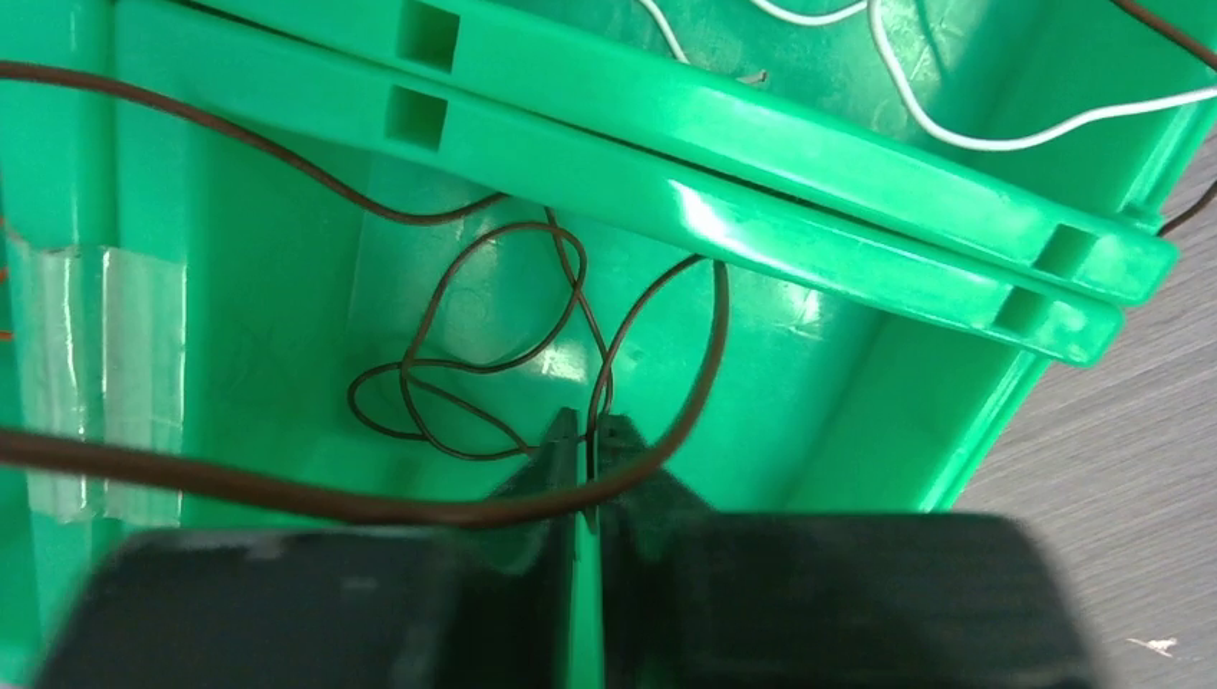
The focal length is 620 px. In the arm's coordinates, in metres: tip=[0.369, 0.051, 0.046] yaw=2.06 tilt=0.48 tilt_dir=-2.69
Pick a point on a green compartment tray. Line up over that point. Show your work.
Green compartment tray: pixel (1045, 208)
Where the gripper would land: (594, 374)
Offset right in the picture ≈ 0.061 m
Offset up in the picture ≈ 0.059 m
Picture right, in the arm's axes = (cos(yaw), sin(yaw)) = (cos(2.06), sin(2.06)) = (-0.470, 0.883)
Picture up, in the arm's axes = (-sin(yaw), cos(yaw)) = (-0.883, -0.470)
Move = offset right · picture right + offset up · picture up = 0.061 · (-0.470, 0.883) + 0.059 · (-0.883, -0.470) = (-0.081, 0.026) m
Target = tip + move = (0.369, 0.051) + (-0.081, 0.026) = (0.288, 0.077) m
Distance to move = √((-0.081)² + 0.026²) = 0.085 m
Lined up before the move (within 0.02 m)? 0.085 ≥ 0.02, so no
